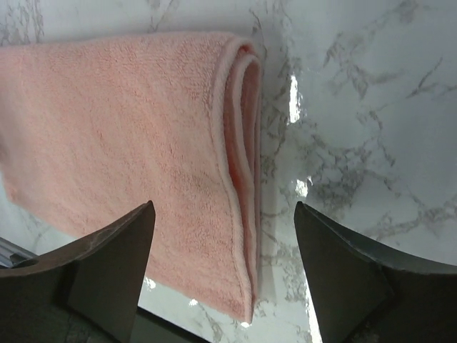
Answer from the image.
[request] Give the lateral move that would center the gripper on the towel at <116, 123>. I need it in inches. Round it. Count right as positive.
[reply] -3
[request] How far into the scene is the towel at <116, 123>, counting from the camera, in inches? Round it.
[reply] 7
